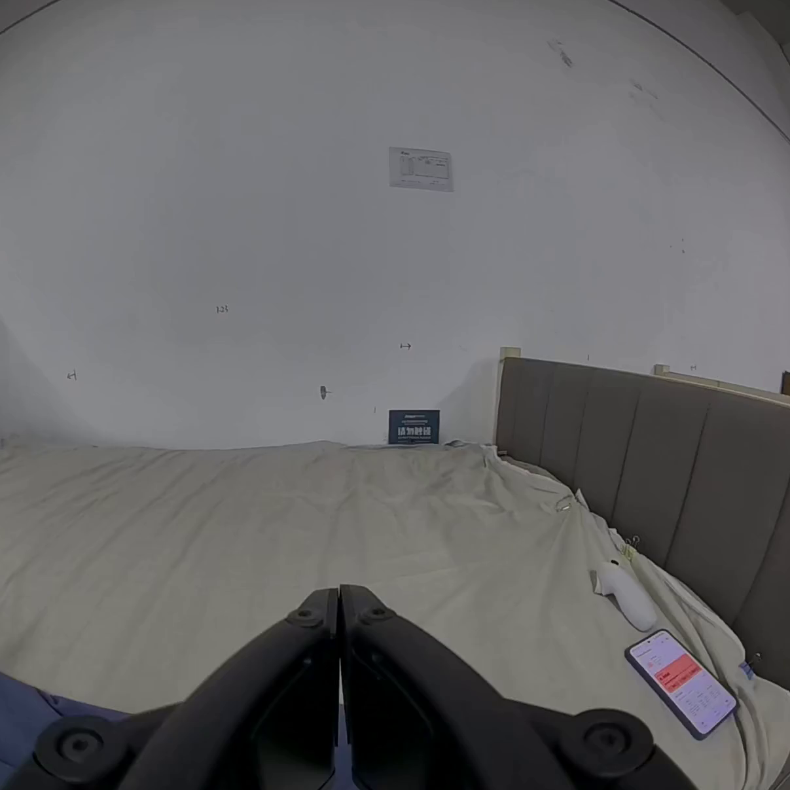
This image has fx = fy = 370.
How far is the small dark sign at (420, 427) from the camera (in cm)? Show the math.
Real span ≈ 17.5 cm
Opposite edges: (389, 427), (438, 427)
Span in the image = 438 - 389 = 49 px
Distance from the camera = focal length * real span / span in the image = 370 * 17.5 / 49 = 132.1 cm
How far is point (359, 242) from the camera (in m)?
1.115
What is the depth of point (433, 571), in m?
0.522
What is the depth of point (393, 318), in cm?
117.7
